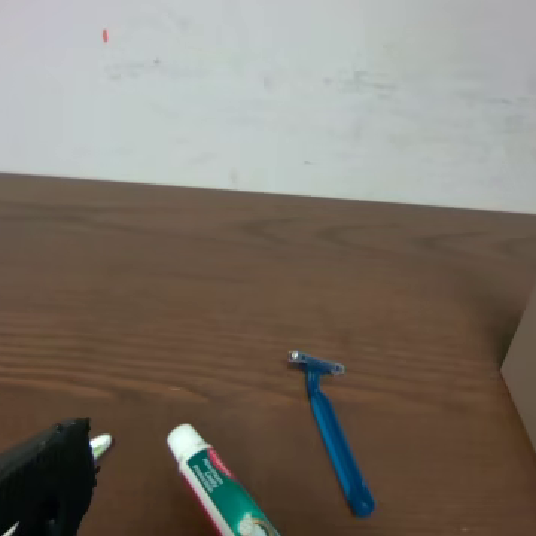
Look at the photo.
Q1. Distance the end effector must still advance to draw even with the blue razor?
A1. Looks like 21.3 centimetres.

